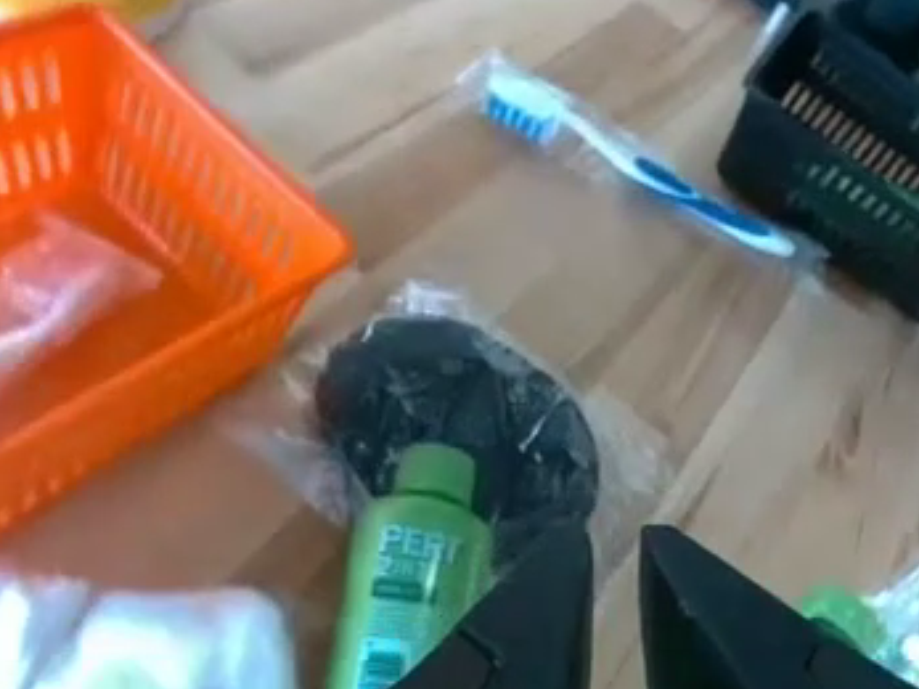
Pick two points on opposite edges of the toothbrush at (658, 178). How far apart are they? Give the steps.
Physical span ≈ 16.1 cm
Endpoints: (484, 82), (792, 253)
Span in pixels = √((792 - 484)² + (253 - 82)²) = 352 px
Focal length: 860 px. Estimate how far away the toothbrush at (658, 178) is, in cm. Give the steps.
Depth = focal length · physical span / span in pixels = 860 · 16.1 / 352 = 39.3 cm
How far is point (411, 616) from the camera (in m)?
0.22
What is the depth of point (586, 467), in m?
0.29
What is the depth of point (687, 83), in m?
0.46
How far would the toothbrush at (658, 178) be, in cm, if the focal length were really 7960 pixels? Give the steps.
Depth = focal length · physical span / span in pixels = 7960 · 16.1 / 352 = 364.1 cm
